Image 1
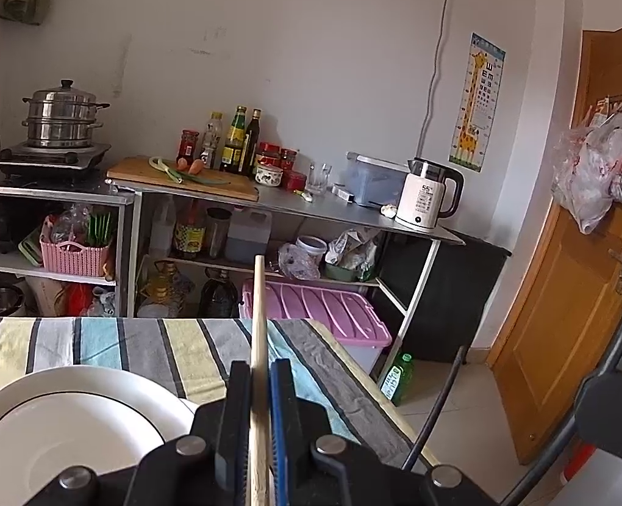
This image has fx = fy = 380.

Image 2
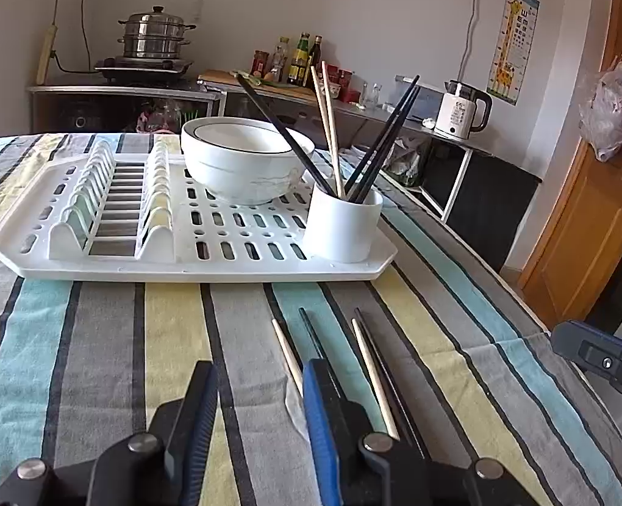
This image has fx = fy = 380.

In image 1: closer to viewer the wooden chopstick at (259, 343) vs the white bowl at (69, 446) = wooden chopstick
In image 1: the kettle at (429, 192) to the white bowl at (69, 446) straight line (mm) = 1215
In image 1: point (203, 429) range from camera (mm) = 82
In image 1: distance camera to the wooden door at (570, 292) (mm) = 1383
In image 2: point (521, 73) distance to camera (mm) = 1706
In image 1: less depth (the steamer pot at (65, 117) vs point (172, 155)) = steamer pot at (65, 117)
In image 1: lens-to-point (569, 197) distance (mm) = 1254
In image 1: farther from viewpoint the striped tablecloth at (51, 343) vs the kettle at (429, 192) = kettle
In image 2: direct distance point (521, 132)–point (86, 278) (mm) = 2297
